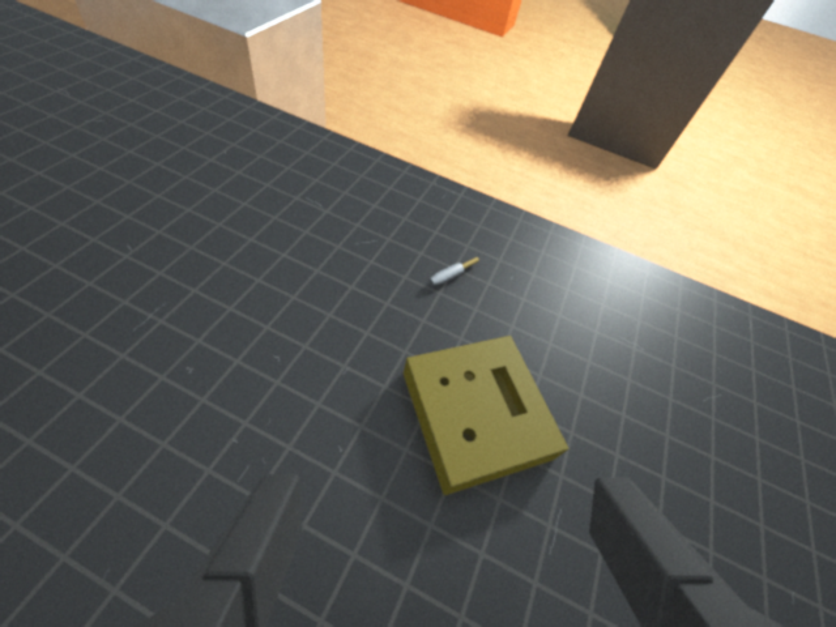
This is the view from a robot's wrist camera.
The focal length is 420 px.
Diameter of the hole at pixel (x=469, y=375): 0.7 cm
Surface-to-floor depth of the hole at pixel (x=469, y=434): 0.8 cm
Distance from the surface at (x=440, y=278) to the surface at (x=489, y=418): 10.9 cm
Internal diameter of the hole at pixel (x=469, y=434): 0.8 cm
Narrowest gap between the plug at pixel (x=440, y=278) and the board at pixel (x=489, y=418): 5.9 cm
